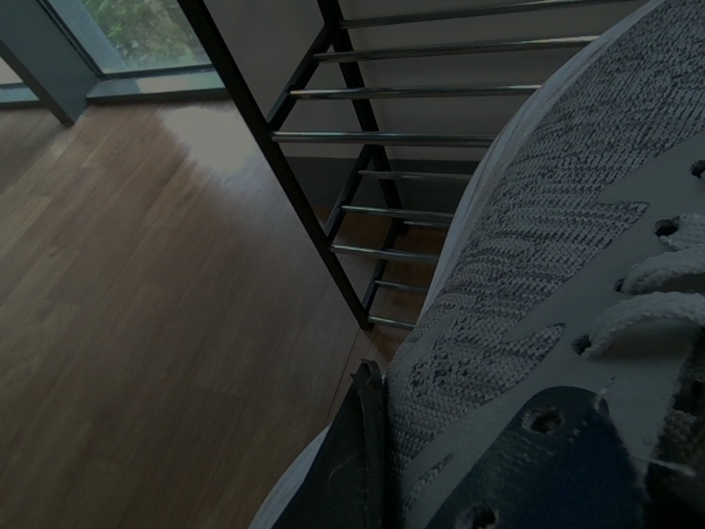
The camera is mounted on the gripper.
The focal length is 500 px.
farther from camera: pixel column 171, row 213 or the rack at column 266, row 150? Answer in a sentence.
Pixel column 171, row 213 is more distant.
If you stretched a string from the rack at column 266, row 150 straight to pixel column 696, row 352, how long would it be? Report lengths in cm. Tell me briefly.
Just about 44.8 cm.
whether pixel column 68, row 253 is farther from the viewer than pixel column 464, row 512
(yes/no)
Yes
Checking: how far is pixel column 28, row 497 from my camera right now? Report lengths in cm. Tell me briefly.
Looks like 72.1 cm.
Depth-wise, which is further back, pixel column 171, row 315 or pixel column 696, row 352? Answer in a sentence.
I'd go with pixel column 171, row 315.
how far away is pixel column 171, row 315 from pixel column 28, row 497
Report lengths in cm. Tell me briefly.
Looks like 33.8 cm.
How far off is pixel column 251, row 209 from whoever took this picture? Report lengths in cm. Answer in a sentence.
That's 97.9 cm.
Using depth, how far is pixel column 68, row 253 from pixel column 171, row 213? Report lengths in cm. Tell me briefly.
Estimated: 25.4 cm.
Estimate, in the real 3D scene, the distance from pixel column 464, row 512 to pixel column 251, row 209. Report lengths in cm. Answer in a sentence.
I get 95.1 cm.
